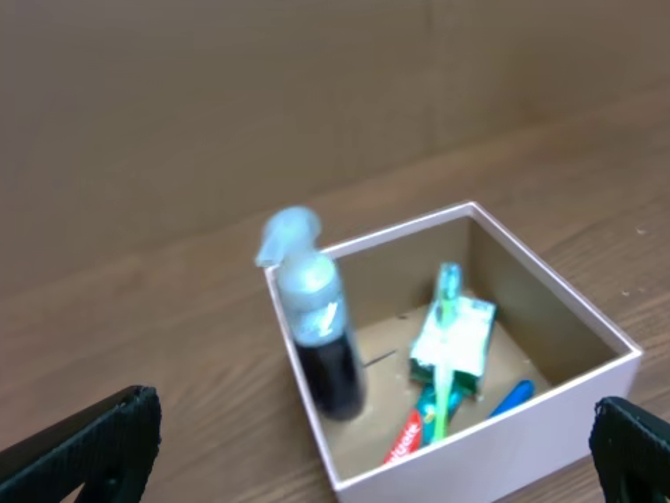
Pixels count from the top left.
[request] i need the depth for the spot at pixel column 84, row 224
No need to be exact.
[reply] 0.56 m
[request] Between the spot at pixel column 652, row 215 and the spot at pixel column 304, row 361, which is at greater depth?
[reply] The spot at pixel column 652, row 215
[request] If I'm looking through this camera, how far away is the spot at pixel column 127, row 115? No need to be exact.
[reply] 0.51 m
